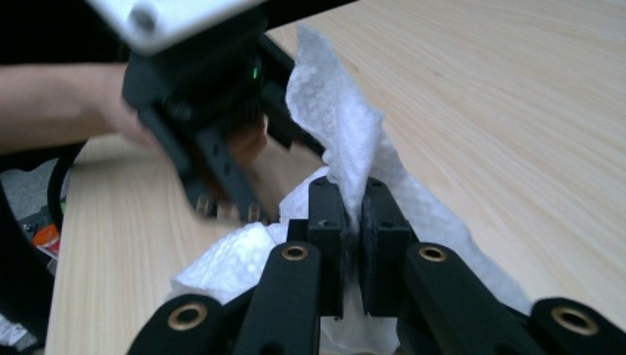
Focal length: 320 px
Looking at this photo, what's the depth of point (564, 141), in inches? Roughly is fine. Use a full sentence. The distance between the lens and point (564, 141) is 9in.
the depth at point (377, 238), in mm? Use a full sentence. Point (377, 238) sits 73mm from the camera.
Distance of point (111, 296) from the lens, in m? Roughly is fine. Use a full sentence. The z-distance from the camera to point (111, 296) is 0.19m.
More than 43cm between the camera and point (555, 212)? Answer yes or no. no
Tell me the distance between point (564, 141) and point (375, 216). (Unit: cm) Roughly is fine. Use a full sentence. Measured point to point, point (564, 141) and point (375, 216) are 22cm apart.
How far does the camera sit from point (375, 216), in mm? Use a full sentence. In camera coordinates, point (375, 216) has a depth of 79mm.
